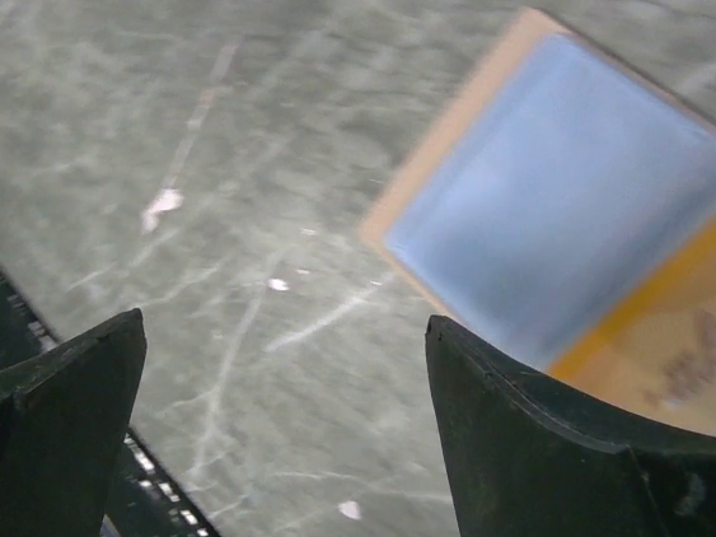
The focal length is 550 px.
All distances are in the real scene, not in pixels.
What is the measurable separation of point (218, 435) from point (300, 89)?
0.581 ft

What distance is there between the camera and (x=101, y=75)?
0.295 meters

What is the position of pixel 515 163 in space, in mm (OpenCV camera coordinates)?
(55, -37, 201)

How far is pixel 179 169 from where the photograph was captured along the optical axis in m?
0.276

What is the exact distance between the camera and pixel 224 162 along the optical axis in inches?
10.38

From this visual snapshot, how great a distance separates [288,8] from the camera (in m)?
0.240

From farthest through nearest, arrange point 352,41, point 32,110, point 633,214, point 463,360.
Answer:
point 32,110
point 352,41
point 633,214
point 463,360

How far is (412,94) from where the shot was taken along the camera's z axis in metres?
0.220

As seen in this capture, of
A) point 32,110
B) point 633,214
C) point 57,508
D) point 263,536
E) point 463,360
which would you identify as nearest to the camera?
point 57,508

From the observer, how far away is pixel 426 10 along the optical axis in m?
0.214

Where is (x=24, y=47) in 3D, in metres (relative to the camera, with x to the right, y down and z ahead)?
(-0.210, -0.139, 0.324)

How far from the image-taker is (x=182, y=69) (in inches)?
10.61

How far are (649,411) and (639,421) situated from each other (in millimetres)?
117

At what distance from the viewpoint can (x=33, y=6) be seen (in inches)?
12.44

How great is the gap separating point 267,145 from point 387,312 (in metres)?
0.094

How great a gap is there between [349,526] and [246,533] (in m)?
0.063

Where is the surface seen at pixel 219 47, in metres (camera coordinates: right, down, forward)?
(-0.067, -0.106, 0.258)

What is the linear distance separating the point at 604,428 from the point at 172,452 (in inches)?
10.70

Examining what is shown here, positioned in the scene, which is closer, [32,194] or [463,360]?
[463,360]

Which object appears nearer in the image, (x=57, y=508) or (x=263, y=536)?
(x=57, y=508)

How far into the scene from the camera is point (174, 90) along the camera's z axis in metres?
0.273

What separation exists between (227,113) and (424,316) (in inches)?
5.26
